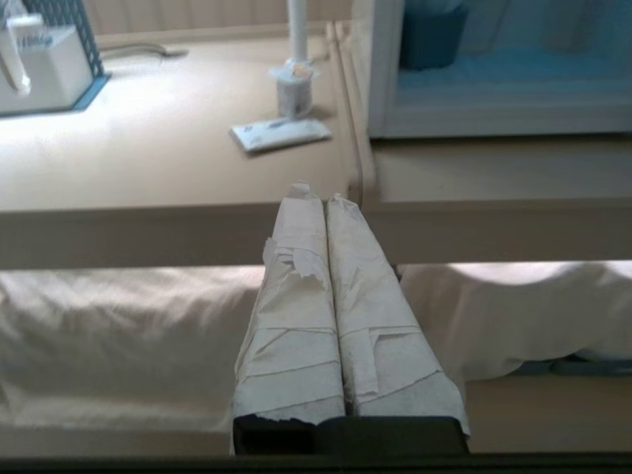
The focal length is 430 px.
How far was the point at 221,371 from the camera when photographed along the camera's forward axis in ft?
2.581

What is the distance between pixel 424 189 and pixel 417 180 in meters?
0.019

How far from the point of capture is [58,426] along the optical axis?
79.1 cm

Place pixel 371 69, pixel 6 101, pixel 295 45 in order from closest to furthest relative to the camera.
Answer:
pixel 371 69 → pixel 6 101 → pixel 295 45

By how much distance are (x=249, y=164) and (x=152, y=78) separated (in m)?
0.428

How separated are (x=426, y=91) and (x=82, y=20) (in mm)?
626

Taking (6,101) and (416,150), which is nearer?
(416,150)

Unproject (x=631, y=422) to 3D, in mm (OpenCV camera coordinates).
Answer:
(564, 335, 807)

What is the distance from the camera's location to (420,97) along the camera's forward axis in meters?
0.555

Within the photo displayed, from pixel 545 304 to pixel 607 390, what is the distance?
254mm

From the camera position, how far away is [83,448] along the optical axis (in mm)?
846

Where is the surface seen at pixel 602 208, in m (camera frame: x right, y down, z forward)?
(0.308, -0.031, 0.483)

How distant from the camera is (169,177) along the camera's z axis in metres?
0.518

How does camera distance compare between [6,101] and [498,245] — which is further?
[6,101]

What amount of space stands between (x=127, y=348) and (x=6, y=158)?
39.2 centimetres

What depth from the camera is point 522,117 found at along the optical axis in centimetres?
54.2

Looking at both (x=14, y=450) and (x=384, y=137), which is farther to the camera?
(x=14, y=450)

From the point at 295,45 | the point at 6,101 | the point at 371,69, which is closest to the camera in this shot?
the point at 371,69

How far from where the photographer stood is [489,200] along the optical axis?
0.474 metres

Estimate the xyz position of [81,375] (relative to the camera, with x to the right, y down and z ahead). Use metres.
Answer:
(-0.462, 0.273, 0.811)

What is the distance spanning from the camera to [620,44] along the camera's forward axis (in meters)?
0.586

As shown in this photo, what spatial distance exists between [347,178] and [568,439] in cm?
73.8

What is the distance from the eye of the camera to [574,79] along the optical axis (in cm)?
58.0
